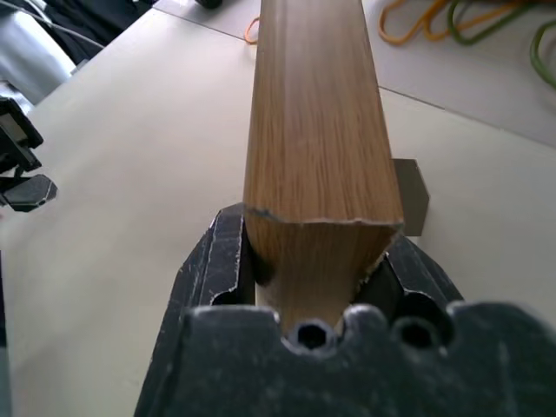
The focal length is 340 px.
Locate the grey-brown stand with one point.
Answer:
(410, 208)

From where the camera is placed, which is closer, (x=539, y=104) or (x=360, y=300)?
(x=360, y=300)

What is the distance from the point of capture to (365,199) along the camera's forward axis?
6.2 cm

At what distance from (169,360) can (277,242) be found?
0.028m

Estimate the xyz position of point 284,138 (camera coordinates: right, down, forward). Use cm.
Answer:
(0.2, -1.4, 7.1)

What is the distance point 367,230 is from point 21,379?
1.111 ft

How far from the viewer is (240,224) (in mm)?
81

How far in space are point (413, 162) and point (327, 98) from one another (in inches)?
6.37

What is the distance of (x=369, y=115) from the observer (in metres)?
0.073

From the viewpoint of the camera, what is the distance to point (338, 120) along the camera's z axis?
0.238 ft

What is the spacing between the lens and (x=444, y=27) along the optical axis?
0.900 ft

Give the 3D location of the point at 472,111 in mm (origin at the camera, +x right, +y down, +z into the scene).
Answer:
(130, -63, 222)

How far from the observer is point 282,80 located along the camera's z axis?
0.080 meters

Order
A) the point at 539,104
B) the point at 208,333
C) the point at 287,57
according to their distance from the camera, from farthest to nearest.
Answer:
the point at 539,104 > the point at 287,57 > the point at 208,333

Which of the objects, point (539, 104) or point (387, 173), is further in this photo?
point (539, 104)

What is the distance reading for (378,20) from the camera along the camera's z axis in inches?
12.56

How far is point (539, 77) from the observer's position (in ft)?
0.697

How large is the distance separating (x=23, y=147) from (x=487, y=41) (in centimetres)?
33.5
